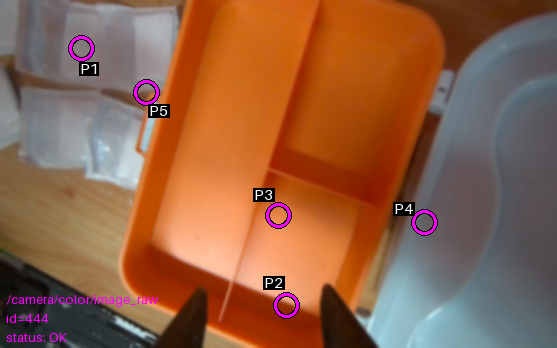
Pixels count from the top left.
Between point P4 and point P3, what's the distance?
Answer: ~9.1 cm
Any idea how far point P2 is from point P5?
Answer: I get 27.9 cm.
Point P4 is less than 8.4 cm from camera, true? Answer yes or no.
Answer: no
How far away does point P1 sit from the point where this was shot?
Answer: The camera is 26.1 cm from point P1.
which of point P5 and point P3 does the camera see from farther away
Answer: Farther: point P5
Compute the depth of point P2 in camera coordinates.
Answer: It's roughly 16.3 cm from the lens.
